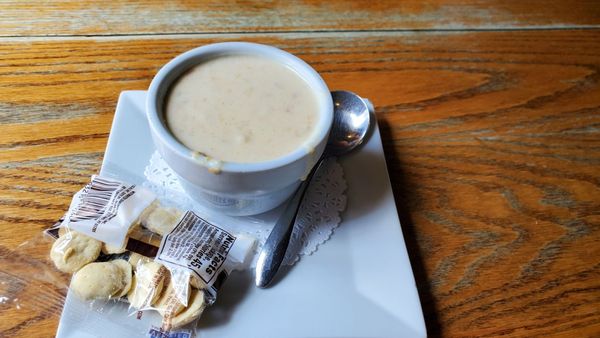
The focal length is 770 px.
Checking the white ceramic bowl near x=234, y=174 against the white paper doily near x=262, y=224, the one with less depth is the white ceramic bowl.
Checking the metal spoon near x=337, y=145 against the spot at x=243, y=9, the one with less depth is the metal spoon near x=337, y=145.
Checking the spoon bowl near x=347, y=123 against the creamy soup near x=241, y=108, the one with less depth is the creamy soup.
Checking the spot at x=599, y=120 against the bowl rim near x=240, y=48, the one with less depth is the bowl rim near x=240, y=48.
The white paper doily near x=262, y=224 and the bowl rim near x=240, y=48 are 10.2 centimeters apart.
